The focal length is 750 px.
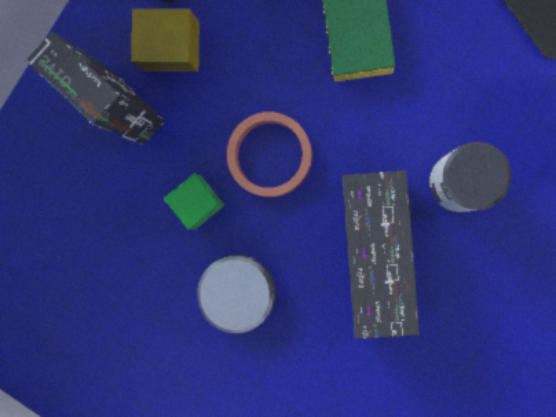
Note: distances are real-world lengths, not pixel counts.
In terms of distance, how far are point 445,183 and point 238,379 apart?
0.33 metres

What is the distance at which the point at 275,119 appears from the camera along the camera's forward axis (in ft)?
2.73

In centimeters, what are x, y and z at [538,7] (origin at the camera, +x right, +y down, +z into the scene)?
(29.0, -22.4, 82.4)

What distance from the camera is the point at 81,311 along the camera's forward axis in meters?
0.87

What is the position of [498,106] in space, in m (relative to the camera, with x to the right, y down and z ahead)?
(0.248, -0.114, 0.834)

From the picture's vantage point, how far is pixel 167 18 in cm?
81.6

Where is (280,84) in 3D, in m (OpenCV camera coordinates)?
(0.002, -0.142, 0.858)

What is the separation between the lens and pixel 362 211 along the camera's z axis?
2.456ft

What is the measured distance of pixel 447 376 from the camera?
83.3 cm

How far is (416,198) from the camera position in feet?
2.76

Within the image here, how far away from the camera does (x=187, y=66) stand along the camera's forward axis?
83.9cm

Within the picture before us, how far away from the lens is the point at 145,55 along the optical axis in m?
0.82

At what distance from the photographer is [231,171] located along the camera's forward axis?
83.6 cm
